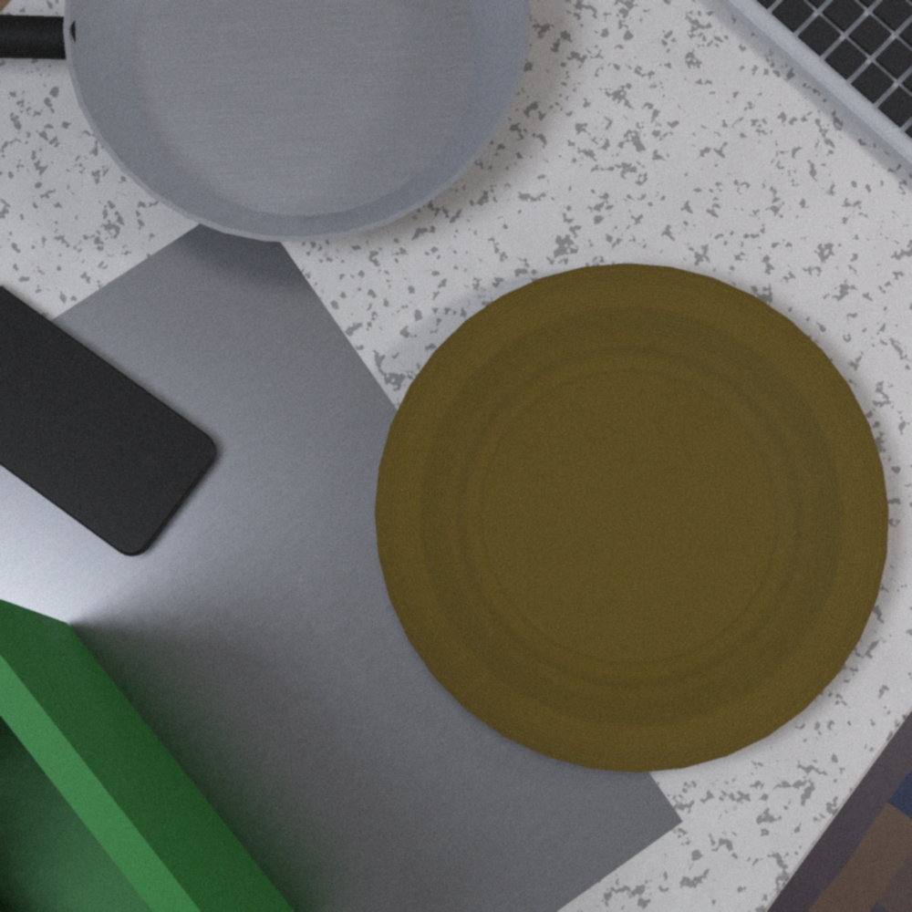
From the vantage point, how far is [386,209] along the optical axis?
0.89 meters

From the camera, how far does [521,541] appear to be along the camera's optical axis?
0.89 metres

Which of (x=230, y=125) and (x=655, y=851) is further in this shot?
(x=230, y=125)

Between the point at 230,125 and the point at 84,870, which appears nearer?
the point at 84,870

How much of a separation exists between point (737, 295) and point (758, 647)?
0.592 feet

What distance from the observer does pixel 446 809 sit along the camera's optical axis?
34.06 inches

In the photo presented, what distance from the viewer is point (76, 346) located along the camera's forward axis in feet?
2.95

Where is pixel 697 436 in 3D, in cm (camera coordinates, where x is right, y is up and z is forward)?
(12.4, 1.0, 89.4)

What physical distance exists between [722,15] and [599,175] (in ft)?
0.37

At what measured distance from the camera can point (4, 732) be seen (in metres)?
0.87

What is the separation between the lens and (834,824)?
1712 mm

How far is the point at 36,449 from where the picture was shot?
88.8cm

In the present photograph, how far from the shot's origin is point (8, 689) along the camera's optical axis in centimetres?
65.7

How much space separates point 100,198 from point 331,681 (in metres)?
0.28

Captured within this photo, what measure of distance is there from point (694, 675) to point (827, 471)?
0.12m

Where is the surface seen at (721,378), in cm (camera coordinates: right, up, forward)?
(13.7, 4.0, 89.6)
